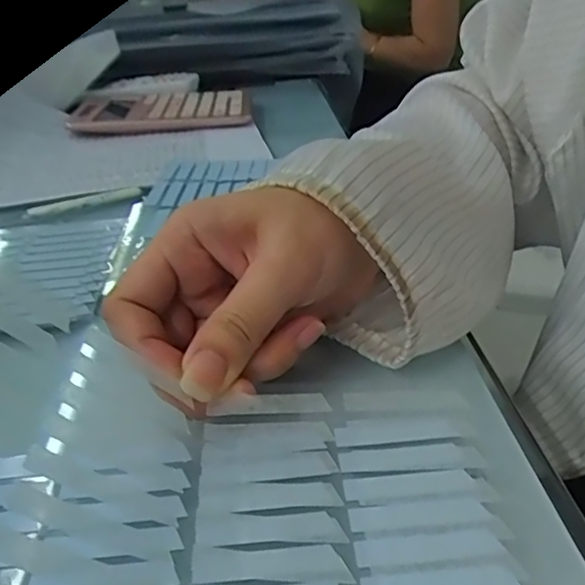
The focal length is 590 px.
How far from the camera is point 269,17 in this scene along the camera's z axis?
63.9 centimetres

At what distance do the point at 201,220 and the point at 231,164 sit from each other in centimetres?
25.6

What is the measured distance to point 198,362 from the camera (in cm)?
20.5

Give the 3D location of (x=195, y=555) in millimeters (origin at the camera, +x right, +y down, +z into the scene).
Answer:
(-28, 76, 173)

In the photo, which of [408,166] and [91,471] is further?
[408,166]

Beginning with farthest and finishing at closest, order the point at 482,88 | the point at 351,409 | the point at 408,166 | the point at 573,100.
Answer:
the point at 482,88 > the point at 573,100 > the point at 408,166 > the point at 351,409

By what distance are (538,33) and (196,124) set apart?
0.36 metres

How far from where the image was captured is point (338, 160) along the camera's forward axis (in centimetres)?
24.0

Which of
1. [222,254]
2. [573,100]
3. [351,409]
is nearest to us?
[351,409]

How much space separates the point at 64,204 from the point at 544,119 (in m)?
0.32

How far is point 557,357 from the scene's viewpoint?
0.888ft

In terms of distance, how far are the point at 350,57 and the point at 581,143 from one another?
18.91 inches

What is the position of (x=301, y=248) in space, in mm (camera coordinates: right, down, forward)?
(3, -16, 213)

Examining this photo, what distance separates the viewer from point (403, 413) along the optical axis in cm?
20.2

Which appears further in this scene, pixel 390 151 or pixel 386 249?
pixel 390 151

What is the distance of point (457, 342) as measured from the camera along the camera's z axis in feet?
0.83

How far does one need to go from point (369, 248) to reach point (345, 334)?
0.185 ft

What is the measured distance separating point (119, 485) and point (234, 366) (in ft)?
0.18

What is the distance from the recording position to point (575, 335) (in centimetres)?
26.0

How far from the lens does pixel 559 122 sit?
295 mm

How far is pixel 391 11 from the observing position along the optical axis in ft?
3.56

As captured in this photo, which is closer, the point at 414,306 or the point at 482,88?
the point at 414,306

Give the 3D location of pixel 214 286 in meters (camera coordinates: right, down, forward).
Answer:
(-0.030, -0.002, 0.232)
